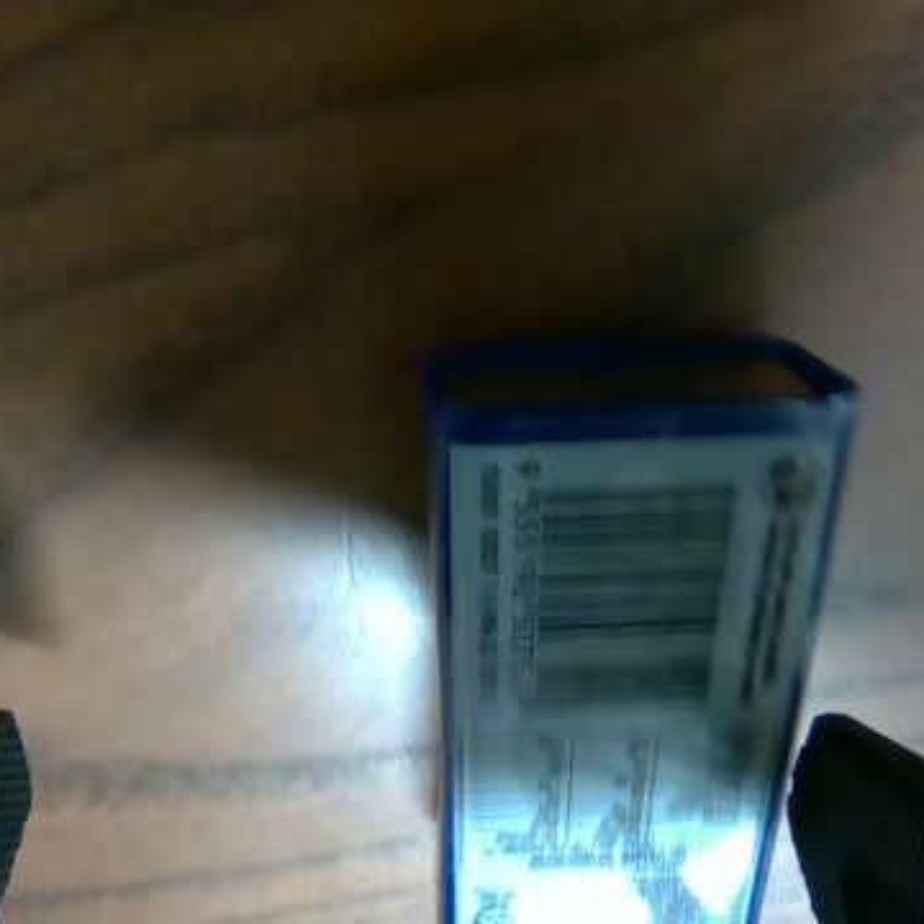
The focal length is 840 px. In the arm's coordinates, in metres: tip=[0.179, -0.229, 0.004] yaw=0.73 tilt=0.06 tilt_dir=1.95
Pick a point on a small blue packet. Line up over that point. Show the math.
Small blue packet: pixel (637, 465)
Going straight down, the gripper lands at: (392, 675)
Offset right in the image ≈ 0.020 m
Offset up in the image ≈ 0.041 m
Image right, in the arm's axes = (cos(yaw), sin(yaw)) = (cos(0.73), sin(0.73)) = (0.745, 0.667)
Image up, in the arm's axes = (-sin(yaw), cos(yaw)) = (-0.667, 0.745)
Move = offset right · image right + offset up · image up = 0.020 · (0.745, 0.667) + 0.041 · (-0.667, 0.745) = (-0.012, 0.044) m
New position = tip + move = (0.179, -0.229) + (-0.012, 0.044) = (0.167, -0.185) m
Distance to move = √((-0.012)² + 0.044²) = 0.046 m
Already lined up (within 0.02 m)? 0.046 ≥ 0.02, so no
